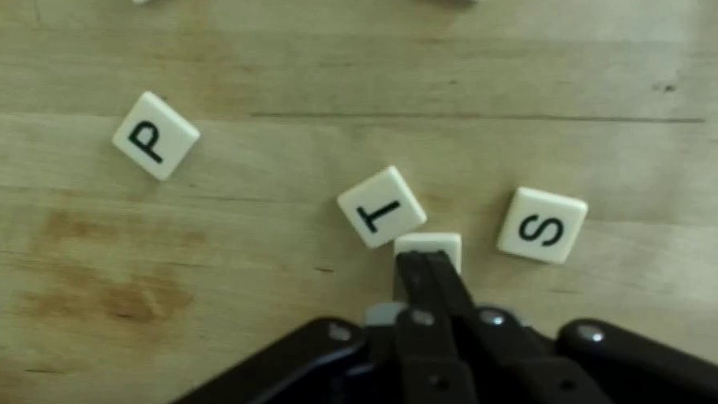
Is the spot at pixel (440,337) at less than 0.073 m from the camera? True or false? False.
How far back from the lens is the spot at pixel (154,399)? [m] Approximately 0.206 m.
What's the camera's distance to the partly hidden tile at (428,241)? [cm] Approximately 17.0 cm.
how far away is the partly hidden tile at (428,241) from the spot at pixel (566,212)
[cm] Approximately 3.7 cm.
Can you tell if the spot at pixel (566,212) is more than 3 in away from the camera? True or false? True.
